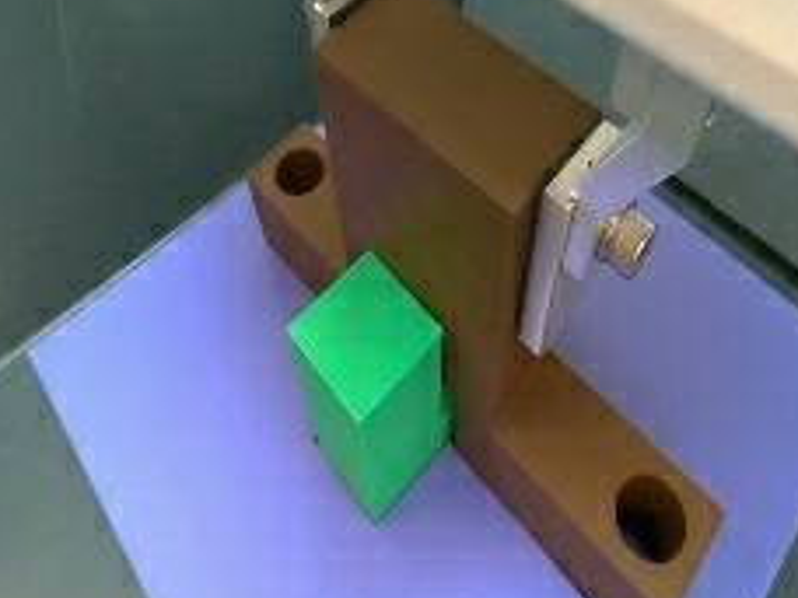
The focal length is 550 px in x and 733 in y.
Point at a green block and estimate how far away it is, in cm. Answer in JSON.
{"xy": [376, 386], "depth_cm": 13.9}
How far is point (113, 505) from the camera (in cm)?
17.9
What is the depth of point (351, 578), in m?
0.17
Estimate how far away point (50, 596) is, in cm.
21.7
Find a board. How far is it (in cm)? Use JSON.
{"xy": [194, 554], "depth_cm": 17.3}
